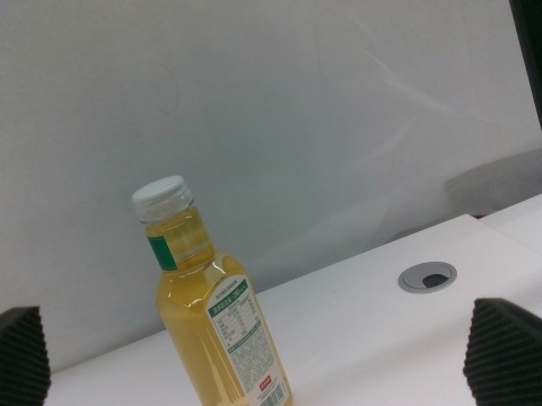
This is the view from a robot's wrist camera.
Ignoring sideways offset, the bottle at (208,305) is ahead of the fingertips along the gripper's pointing direction by 199 mm.
With the gripper as reference, the bottle at (208,305) sits to the left.
